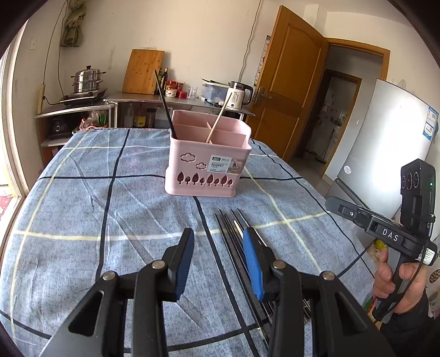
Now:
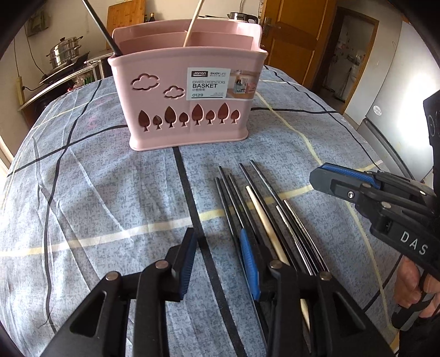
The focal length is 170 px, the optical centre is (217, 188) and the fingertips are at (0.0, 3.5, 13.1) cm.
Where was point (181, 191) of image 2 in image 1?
[199, 219]
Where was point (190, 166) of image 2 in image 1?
[204, 207]
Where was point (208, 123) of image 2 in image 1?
[214, 185]
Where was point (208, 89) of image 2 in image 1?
[218, 167]
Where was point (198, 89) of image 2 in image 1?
[213, 166]
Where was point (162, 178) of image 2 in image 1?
[189, 211]
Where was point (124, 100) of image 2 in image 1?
[173, 164]
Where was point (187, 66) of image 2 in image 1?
[211, 153]
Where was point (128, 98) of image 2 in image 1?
[176, 163]
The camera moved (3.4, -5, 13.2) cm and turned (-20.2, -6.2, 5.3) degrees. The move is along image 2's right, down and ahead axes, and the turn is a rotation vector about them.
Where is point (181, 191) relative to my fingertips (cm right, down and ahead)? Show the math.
Same point in image 1: (199, 219)
Lens distortion: small
Corrected for the turn = (199, 219) rotated by (20.2, 6.2, -5.3) degrees = (218, 159)
Parallax in x = 218 - 181 = 37 px
Pixels from centre = 218 - 217 = 1 px
Depth = (focal length * move right - pixels from centre * move ahead) / parallax = (170 * 3.4 - 1 * 13.2) / 37 = (578 - 13.2) / 37 = 564.8 / 37 = 15.3 cm
Right of the camera = (x - centre x) * depth / focal length = (181 - 217) * 15.3 / 170 = -3.2 cm
Down from the camera = (y - centre y) * depth / focal length = (191 - 188) * 15.3 / 170 = 0.3 cm
From the fingertips = (right, down, depth) - fingertips = (-3.2, 0.3, 15.3) - (0.0, 3.5, 13.1) = (-3.2, -3.2, 2.2) cm
Would closing now pinch that exact spot? no
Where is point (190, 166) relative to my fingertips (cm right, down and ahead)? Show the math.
Same point in image 1: (204, 207)
Lens distortion: small
Corrected for the turn = (204, 207) rotated by (20.2, 6.2, -5.3) degrees = (222, 147)
Parallax in x = 222 - 190 = 32 px
Pixels from centre = 222 - 217 = 5 px
Depth = (focal length * move right - pixels from centre * move ahead) / parallax = (170 * 3.4 - 5 * 13.2) / 32 = (578 - 66) / 32 = 512 / 32 = 16.0 cm
Right of the camera = (x - centre x) * depth / focal length = (190 - 217) * 16.0 / 170 = -2.5 cm
Down from the camera = (y - centre y) * depth / focal length = (166 - 188) * 16.0 / 170 = -2.1 cm
From the fingertips = (right, down, depth) - fingertips = (-2.5, -2.1, 16.0) - (0.0, 3.5, 13.1) = (-2.5, -5.6, 2.9) cm
Would closing now pinch that exact spot? no
